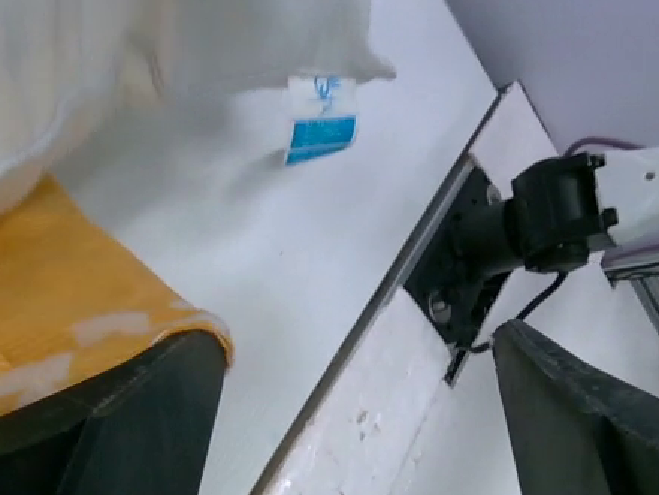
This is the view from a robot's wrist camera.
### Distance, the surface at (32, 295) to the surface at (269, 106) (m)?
0.226m

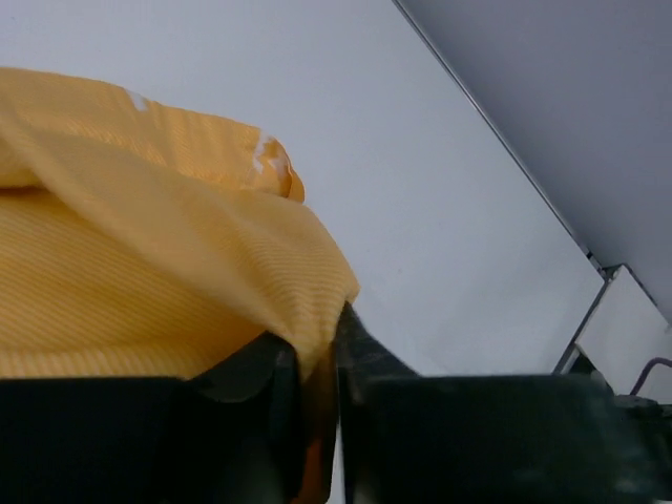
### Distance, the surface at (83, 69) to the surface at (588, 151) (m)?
0.636m

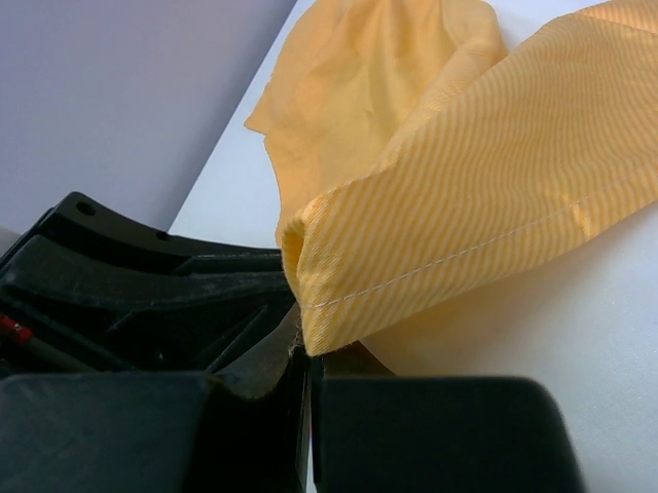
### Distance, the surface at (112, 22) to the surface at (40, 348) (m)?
0.523m

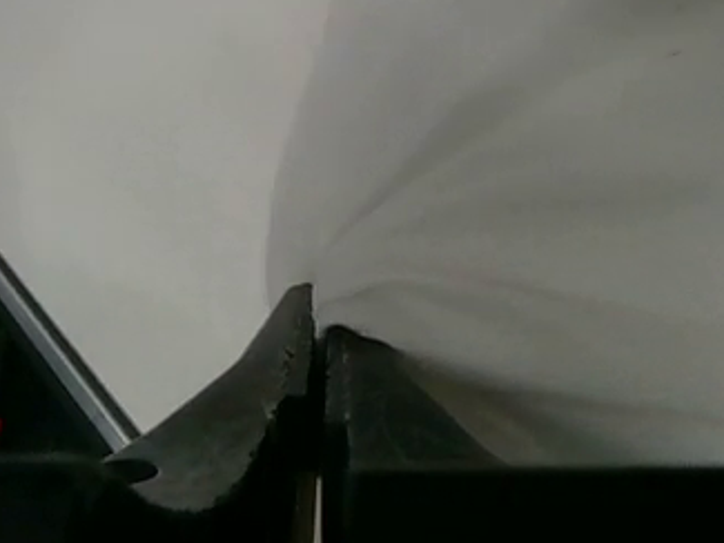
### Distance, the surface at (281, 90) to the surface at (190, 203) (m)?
0.069m

